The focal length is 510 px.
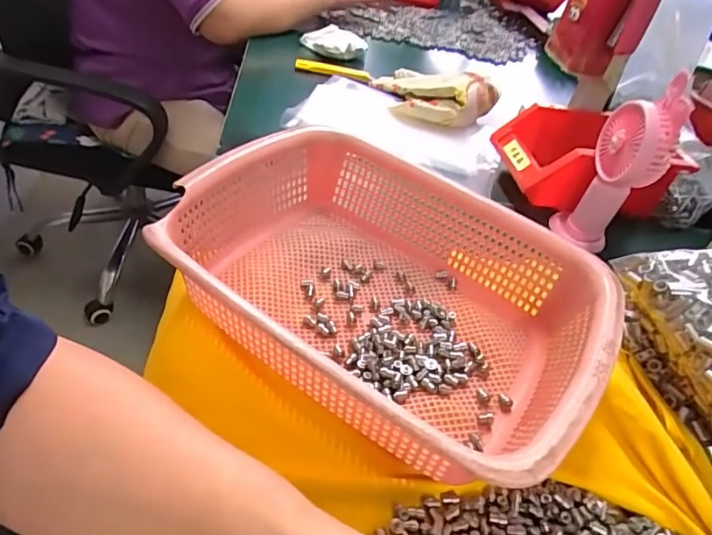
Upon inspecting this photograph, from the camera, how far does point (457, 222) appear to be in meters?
0.424

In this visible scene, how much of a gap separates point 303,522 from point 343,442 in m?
0.120

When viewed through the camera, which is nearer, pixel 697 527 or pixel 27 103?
pixel 697 527

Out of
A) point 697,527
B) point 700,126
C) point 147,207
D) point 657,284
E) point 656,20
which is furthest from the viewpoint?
point 147,207

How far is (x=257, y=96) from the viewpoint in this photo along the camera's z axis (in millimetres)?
917

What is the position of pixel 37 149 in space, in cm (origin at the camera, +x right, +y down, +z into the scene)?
(-66.1, -24.4, 102.1)

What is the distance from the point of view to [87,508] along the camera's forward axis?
8.74 inches

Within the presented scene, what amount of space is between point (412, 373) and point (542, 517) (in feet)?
0.374

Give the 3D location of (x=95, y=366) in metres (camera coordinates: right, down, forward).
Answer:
(-0.137, 0.052, 0.262)

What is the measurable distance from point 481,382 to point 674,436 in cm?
13.0

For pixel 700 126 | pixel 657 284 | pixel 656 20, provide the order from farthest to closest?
pixel 700 126 > pixel 656 20 > pixel 657 284

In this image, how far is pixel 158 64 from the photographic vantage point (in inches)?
37.13

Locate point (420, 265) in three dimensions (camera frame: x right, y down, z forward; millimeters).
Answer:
(56, -2, 445)

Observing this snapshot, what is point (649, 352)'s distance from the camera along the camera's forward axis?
0.410 metres

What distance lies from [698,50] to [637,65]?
0.297 ft

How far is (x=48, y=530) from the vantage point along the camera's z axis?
0.761 ft

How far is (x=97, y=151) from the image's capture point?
3.344 ft

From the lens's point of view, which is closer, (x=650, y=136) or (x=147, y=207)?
(x=650, y=136)

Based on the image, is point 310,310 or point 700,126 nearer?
point 310,310

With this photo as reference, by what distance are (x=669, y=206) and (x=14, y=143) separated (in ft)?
3.794

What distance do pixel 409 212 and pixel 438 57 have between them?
27.12 inches

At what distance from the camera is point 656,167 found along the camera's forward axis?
1.512 ft

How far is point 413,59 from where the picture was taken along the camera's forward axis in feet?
3.358
